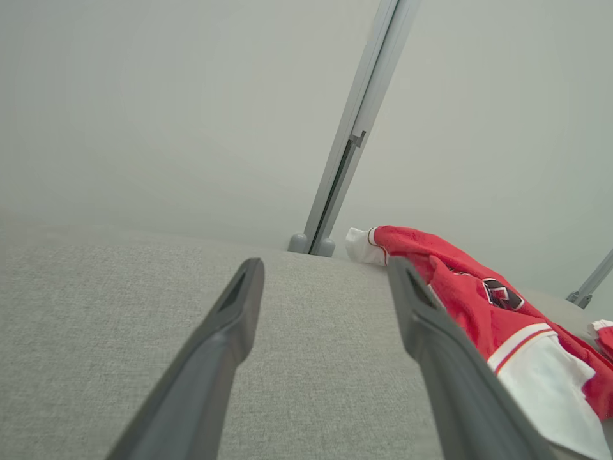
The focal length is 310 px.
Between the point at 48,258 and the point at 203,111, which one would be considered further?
the point at 203,111

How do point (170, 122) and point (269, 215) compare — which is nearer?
point (170, 122)

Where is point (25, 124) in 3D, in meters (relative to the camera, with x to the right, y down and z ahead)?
(-0.477, -0.179, 0.558)

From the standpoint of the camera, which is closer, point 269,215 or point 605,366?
point 605,366

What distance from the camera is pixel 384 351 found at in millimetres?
276

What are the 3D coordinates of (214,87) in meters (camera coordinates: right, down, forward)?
(-0.163, -0.254, 0.579)

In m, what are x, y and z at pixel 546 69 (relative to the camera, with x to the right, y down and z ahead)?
(0.532, -0.358, 0.649)

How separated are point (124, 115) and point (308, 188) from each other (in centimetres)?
36.3

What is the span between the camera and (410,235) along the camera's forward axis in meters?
0.427

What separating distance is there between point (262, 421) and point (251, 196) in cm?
53.8

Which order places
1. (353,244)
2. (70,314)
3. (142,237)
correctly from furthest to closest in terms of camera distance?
(353,244) > (142,237) > (70,314)

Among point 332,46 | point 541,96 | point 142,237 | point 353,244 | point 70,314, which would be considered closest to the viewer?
point 70,314

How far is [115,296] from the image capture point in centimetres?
25.8

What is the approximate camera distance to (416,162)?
2.320ft

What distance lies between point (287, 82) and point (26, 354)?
1.796ft

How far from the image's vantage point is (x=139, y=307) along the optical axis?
25.2 cm

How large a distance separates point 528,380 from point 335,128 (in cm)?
53.8

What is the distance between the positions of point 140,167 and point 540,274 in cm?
116.8

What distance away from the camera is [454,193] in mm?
761

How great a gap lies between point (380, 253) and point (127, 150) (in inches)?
19.56

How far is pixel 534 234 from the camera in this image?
870mm

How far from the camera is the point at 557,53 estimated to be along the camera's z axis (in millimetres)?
634

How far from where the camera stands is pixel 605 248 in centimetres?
95.0
